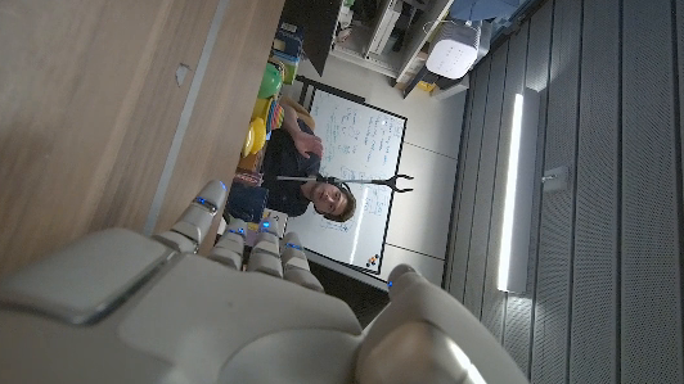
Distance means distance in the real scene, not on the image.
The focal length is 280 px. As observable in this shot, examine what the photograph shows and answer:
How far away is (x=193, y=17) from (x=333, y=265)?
579 mm

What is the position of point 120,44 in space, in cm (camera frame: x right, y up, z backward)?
(-12.0, 7.4, -15.0)

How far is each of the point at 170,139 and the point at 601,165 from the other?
6.195ft

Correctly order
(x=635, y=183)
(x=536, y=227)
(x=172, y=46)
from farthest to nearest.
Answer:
(x=536, y=227)
(x=635, y=183)
(x=172, y=46)

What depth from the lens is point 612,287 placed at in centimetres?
129.5

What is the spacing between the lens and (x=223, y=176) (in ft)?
1.36

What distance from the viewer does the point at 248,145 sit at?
664mm

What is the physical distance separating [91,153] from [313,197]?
4.748 feet

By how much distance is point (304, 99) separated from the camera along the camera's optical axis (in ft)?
7.69

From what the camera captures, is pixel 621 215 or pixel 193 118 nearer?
pixel 193 118

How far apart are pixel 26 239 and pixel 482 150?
2.64 metres

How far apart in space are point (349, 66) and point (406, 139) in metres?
0.83

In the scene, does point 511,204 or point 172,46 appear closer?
point 172,46

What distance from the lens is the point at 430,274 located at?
2.44 m

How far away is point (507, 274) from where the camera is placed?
169.8cm

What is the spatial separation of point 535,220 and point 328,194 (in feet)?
4.08

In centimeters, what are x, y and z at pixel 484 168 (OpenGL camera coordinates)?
(111.1, 16.3, -233.0)

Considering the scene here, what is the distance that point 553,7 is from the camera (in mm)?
2071

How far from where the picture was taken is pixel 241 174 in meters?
0.72

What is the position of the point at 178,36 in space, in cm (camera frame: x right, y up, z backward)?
(-12.0, 10.5, -20.6)

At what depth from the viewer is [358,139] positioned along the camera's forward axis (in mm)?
2249

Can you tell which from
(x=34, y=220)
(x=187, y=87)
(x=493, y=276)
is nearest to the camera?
(x=34, y=220)

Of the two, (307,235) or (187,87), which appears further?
(307,235)
